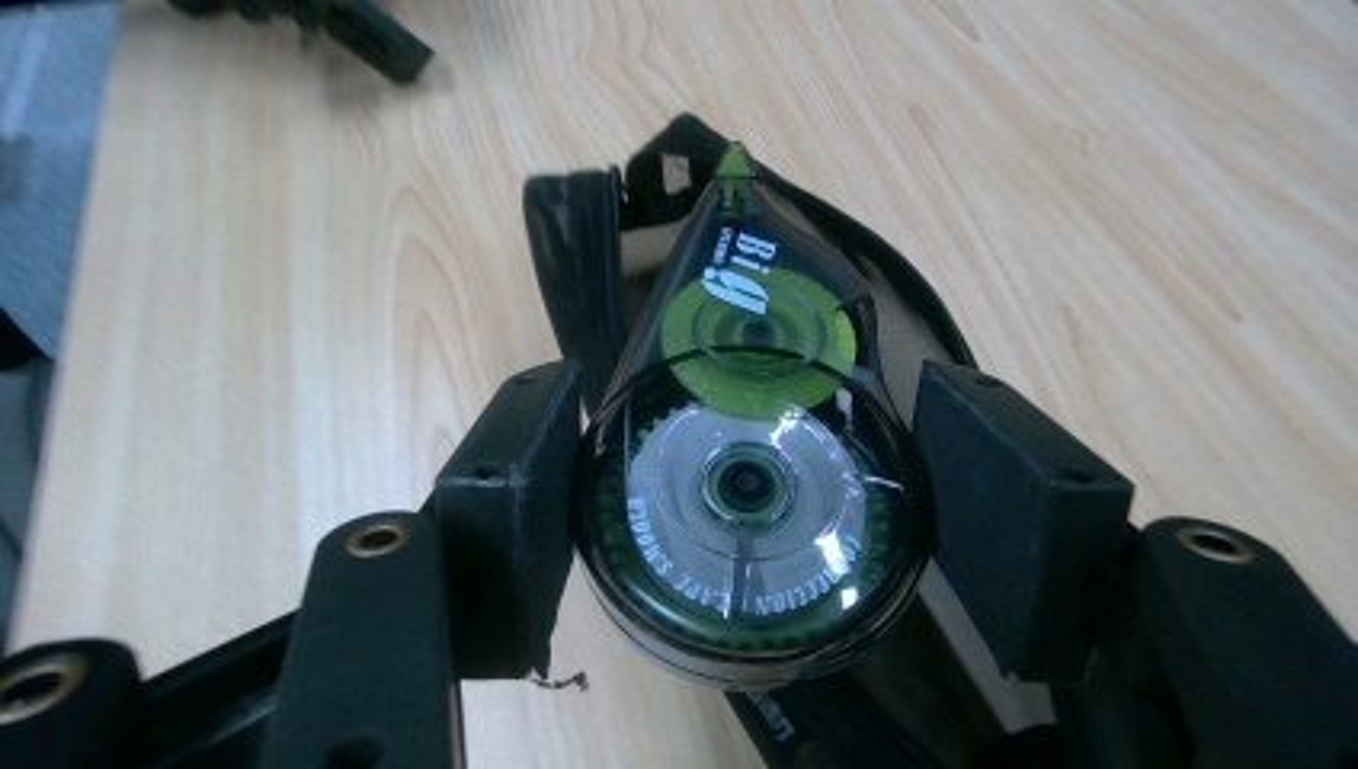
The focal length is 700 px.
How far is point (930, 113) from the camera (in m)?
0.31
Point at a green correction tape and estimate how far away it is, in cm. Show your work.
Position in the image: (751, 517)
Edges: (622, 367), (923, 508)
Size in the image = √((923 - 622)² + (508 - 367)²) = 332 px
True size ≈ 4.3 cm
Depth = focal length × true size / size in the image = 700 × 4.3 / 332 = 9.1 cm
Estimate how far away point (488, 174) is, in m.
0.29
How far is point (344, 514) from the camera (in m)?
0.21
